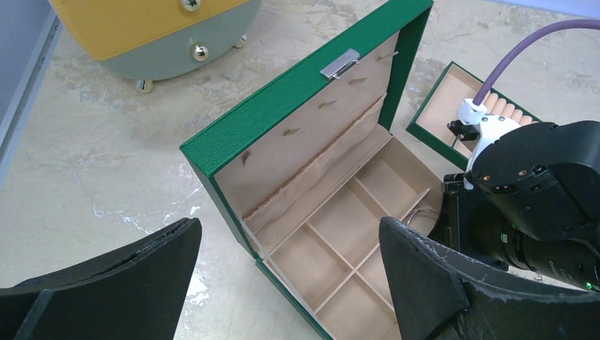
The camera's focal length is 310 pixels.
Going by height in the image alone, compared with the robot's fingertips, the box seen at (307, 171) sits higher.
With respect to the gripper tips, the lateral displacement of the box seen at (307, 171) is 11 millimeters right.
